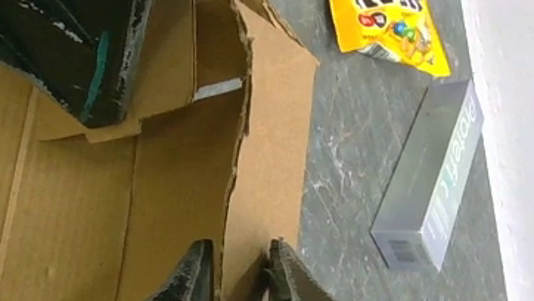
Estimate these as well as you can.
In the camera image, which side of the gripper is the yellow candy packet on: left or right?
Right.
Relative to the photo, should the box at pixel (x=416, y=216) be pushed down or up so it arrives at the yellow candy packet?
Up.
Can you tell me which way the gripper should slide sideways to avoid the box at pixel (x=416, y=216)?
Left.
